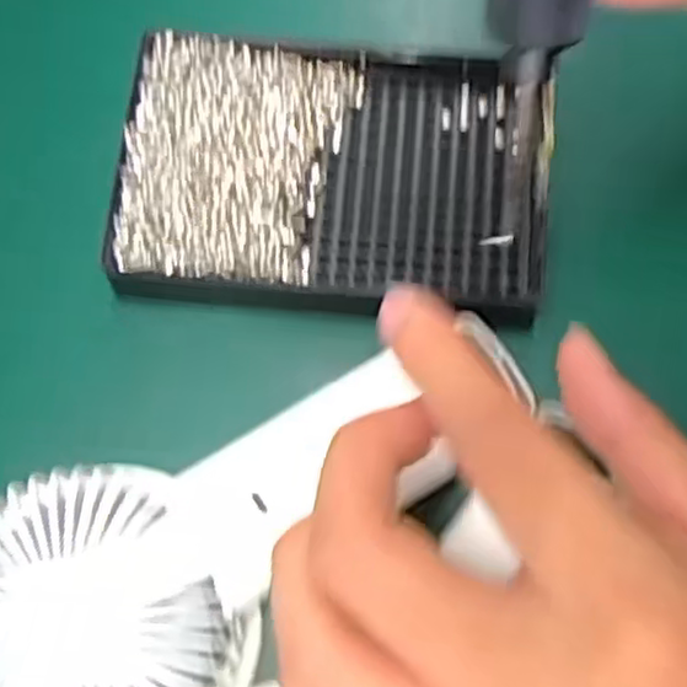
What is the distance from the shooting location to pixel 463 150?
11.11 inches

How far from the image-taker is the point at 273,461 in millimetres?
232

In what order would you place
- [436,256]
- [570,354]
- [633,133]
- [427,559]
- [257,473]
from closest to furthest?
1. [427,559]
2. [570,354]
3. [257,473]
4. [436,256]
5. [633,133]

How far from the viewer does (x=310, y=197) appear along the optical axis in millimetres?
275

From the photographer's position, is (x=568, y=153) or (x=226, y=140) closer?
(x=226, y=140)

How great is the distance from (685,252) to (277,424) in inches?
6.47

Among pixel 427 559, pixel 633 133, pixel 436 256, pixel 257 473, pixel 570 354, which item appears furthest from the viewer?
pixel 633 133

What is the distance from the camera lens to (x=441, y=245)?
0.888 feet

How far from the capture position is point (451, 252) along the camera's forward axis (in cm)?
27.0

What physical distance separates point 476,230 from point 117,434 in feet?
0.438

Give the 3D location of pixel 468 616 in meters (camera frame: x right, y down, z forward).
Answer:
(0.022, 0.048, 0.144)

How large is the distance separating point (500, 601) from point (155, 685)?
0.340 ft

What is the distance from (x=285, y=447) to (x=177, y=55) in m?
0.139

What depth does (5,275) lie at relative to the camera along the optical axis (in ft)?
0.931

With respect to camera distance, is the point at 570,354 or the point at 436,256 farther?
the point at 436,256

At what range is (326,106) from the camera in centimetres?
28.4

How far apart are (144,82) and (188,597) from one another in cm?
16.6

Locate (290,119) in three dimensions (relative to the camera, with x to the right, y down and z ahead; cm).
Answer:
(-1.7, -7.4, 27.9)

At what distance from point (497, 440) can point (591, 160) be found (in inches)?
7.20

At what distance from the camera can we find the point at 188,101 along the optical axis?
0.277 meters

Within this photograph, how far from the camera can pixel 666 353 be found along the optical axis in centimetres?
28.6

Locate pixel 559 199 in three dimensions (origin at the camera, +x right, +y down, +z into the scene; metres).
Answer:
(0.079, -0.053, 0.306)

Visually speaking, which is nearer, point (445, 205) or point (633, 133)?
point (445, 205)
